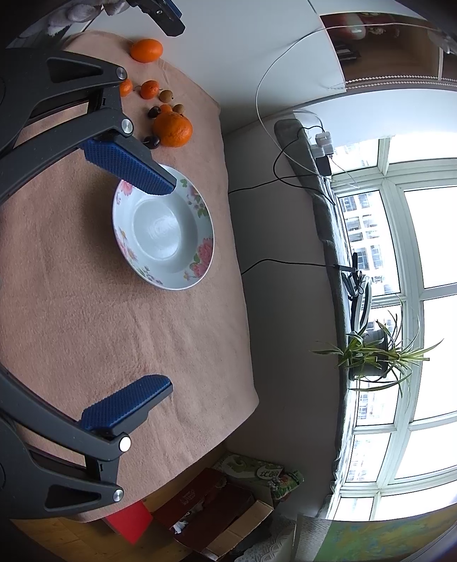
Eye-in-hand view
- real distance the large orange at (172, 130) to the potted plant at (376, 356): 23.6 inches
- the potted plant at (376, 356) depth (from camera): 15.3 inches
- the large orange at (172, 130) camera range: 10.9 inches
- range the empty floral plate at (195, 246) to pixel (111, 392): 9.3 inches
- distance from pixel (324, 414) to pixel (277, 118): 35.7 inches
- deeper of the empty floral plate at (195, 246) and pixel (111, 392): the empty floral plate at (195, 246)
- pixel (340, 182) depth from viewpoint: 42.7 inches
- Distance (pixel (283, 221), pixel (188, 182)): 11.9 inches
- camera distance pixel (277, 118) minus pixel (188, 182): 9.2 inches
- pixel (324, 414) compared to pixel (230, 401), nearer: pixel (230, 401)
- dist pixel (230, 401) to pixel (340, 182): 50.2 inches
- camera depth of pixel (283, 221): 21.1 inches
